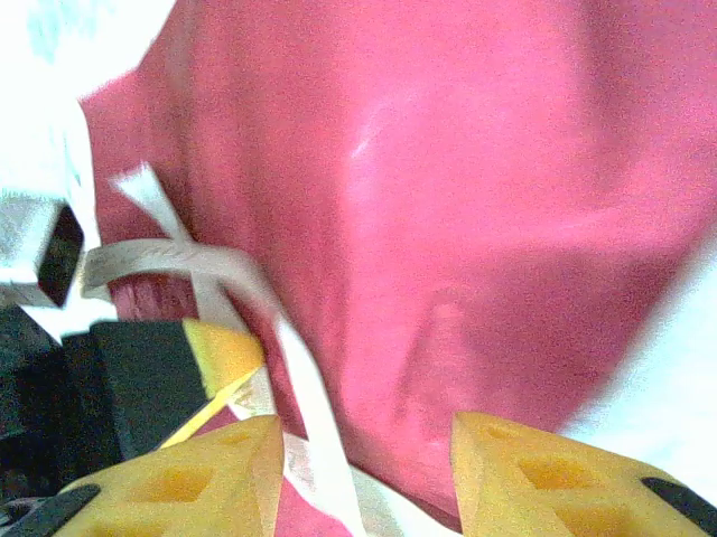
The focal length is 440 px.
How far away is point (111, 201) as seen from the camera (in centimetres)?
28.3

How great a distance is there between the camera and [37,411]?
0.143 m

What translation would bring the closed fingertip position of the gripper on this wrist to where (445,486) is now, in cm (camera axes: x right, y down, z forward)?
(3.2, 5.1, 7.8)

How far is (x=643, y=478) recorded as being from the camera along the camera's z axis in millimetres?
63

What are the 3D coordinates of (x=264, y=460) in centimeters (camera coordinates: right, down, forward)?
(-1.8, 3.5, 8.0)

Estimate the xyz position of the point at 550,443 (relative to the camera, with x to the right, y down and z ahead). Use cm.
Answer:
(3.2, 3.0, 7.4)

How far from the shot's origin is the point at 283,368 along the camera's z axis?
202 mm

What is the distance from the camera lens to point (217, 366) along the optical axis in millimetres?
178

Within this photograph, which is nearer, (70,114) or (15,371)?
(15,371)

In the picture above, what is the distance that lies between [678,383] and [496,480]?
0.113 meters

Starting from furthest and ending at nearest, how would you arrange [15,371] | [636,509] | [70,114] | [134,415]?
[70,114]
[134,415]
[15,371]
[636,509]

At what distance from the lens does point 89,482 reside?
65 millimetres

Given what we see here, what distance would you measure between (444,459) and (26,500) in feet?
0.460

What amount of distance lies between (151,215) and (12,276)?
9.7 cm

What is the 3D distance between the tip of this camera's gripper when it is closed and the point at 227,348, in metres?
0.109

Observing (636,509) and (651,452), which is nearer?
(636,509)

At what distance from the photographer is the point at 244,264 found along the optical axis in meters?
0.210

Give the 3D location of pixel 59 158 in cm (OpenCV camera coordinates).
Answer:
(-21.3, -7.8, 30.5)

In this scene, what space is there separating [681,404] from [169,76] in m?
0.269

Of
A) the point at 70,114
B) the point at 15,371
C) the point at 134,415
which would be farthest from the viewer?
the point at 70,114

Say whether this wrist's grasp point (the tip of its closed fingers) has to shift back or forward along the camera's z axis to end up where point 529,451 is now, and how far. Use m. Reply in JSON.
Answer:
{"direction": "back", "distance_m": 0.021}

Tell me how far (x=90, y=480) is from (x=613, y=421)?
159 mm

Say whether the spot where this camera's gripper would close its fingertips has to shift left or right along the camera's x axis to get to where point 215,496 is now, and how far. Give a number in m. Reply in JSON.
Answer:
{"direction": "left", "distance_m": 0.022}

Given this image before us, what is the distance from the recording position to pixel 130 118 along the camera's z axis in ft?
0.841

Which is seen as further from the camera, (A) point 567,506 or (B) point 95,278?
(B) point 95,278

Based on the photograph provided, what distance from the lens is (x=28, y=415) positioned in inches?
5.38

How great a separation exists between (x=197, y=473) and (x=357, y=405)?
0.121m
